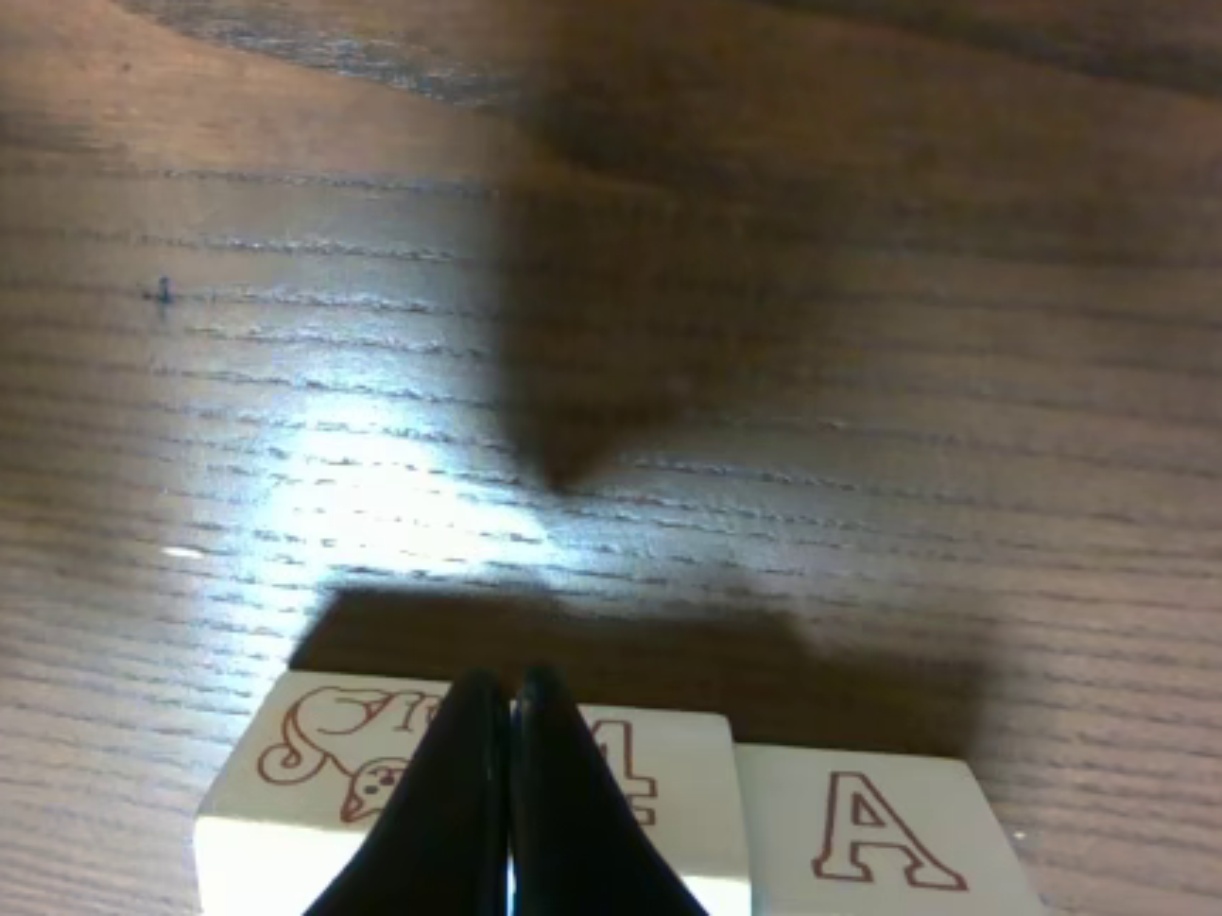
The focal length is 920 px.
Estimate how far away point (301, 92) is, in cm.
10.5
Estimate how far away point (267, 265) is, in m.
0.111
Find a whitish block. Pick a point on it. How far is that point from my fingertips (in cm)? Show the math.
Where the fingertips would meet: at (488, 739), depth ≈ 9.5 cm
Whitish block: at (880, 843), depth ≈ 10.3 cm
Ahead = object depth - fingertip depth = 10.3 - 9.5 = 0.8 cm
Right of the fingertips ≈ 4.4 cm
Down from the fingertips ≈ 1.5 cm
Total distance = √(ahead² + right² + down²) = √(0.8² + 4.4² + 1.5²) = 4.7 cm
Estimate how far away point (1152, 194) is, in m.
0.095
